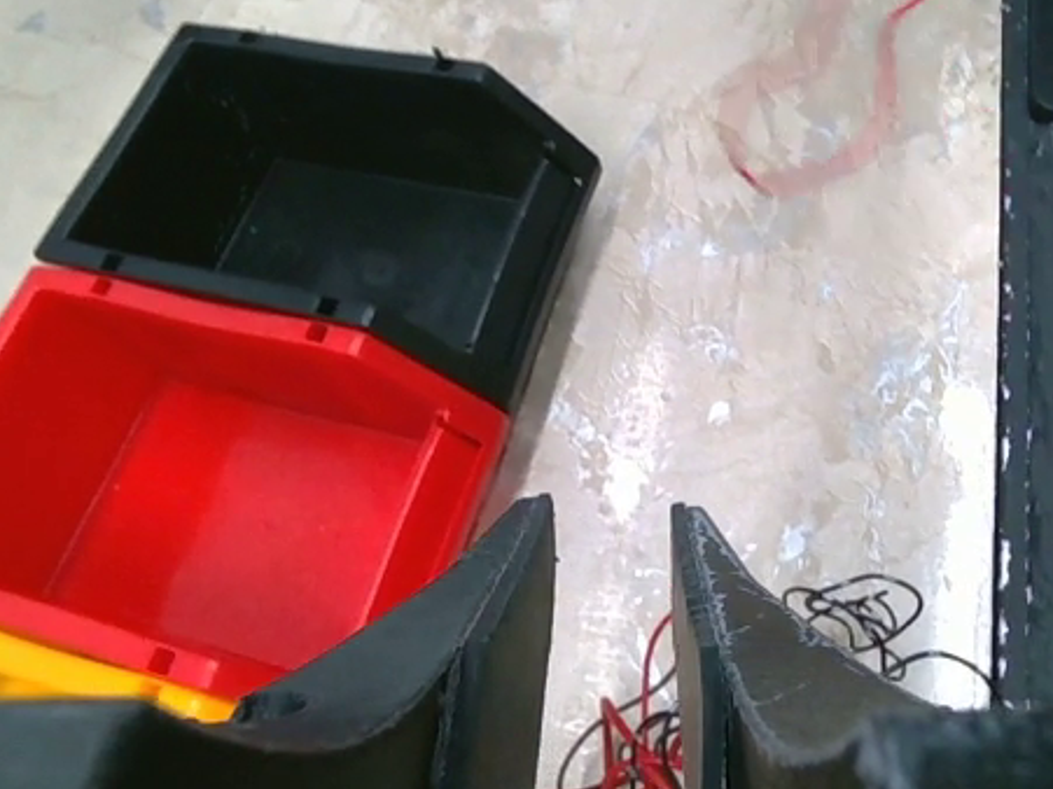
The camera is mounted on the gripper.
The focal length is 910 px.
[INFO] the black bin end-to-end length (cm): 18.4
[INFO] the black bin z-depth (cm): 42.7
